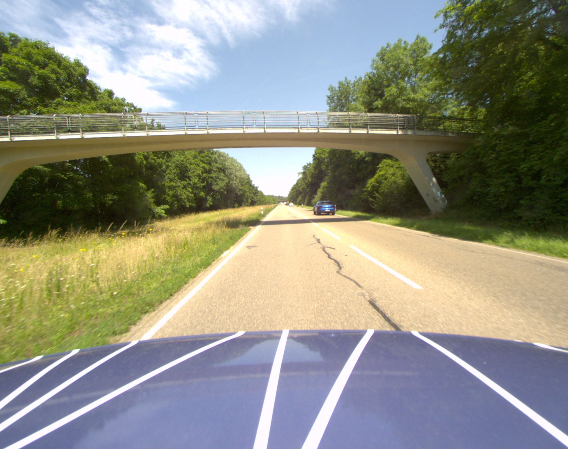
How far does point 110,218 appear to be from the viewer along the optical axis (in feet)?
94.0

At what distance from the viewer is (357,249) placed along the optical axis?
28.3 feet

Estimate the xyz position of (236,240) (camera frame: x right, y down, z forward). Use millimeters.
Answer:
(-2033, 653, 10845)

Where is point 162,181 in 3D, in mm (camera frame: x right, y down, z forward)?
(-15675, -5616, 32055)

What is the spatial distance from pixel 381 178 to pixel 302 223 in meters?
10.4

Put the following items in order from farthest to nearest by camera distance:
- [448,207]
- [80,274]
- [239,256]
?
[448,207]
[239,256]
[80,274]

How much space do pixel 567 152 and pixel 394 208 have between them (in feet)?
47.3

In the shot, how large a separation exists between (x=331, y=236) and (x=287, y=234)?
2.29 meters

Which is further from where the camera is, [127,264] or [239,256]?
[239,256]

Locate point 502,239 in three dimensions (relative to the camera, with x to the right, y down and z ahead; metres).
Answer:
(7.09, 0.47, 8.15)

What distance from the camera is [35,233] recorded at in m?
17.9

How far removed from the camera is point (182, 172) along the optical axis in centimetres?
4288

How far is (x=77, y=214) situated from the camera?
82.2ft

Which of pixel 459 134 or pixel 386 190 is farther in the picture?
pixel 386 190

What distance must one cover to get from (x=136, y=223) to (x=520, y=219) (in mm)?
32555

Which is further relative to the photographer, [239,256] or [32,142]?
[32,142]

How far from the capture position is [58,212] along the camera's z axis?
23.3 meters

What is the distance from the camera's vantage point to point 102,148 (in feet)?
47.3

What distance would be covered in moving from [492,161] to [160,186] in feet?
111

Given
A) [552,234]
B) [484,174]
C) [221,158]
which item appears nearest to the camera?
[552,234]

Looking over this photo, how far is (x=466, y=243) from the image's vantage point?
29.3ft

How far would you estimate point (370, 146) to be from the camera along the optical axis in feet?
54.9

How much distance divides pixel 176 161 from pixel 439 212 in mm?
34993
